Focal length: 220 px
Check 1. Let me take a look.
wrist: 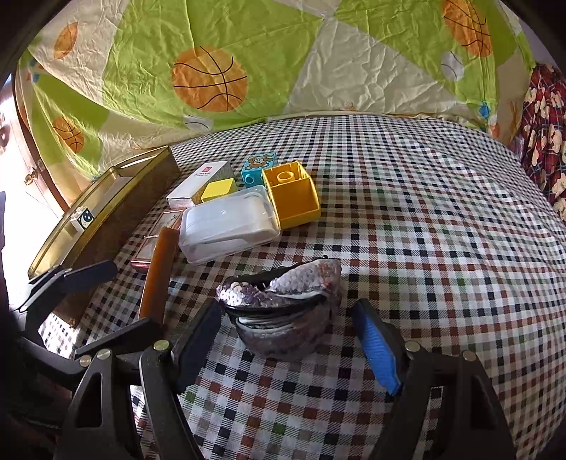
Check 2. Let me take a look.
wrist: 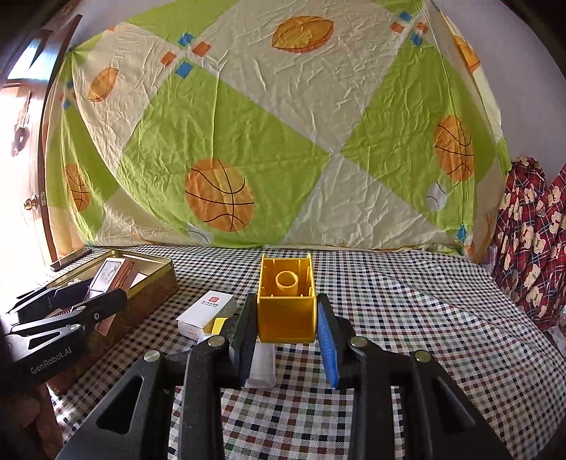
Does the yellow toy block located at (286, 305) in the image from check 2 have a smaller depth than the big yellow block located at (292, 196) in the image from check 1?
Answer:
Yep
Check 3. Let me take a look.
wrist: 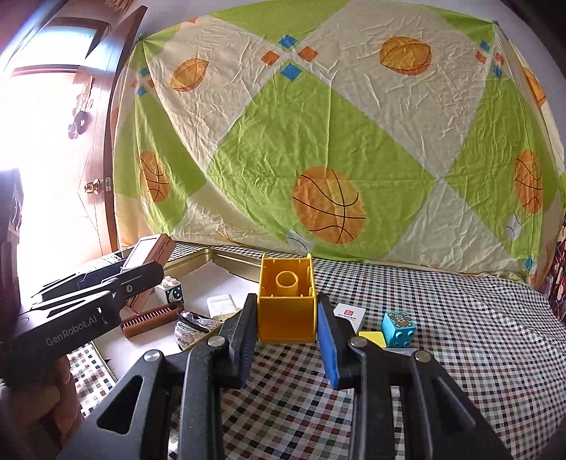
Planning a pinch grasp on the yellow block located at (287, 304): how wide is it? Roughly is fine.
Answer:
31 millimeters
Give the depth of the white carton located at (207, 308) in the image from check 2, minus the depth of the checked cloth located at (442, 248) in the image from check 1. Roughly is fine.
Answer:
108 millimeters
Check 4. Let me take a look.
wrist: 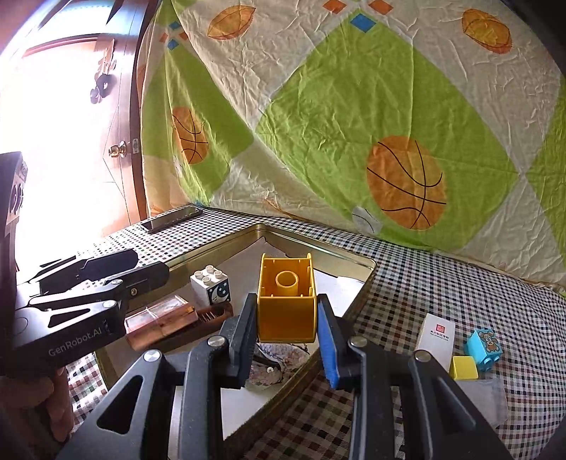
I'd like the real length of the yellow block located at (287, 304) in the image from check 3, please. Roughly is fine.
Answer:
51 millimeters
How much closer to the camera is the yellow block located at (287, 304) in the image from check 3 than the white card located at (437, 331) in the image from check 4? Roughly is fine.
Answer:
62 millimeters
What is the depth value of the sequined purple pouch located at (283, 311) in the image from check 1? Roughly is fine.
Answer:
95 millimeters
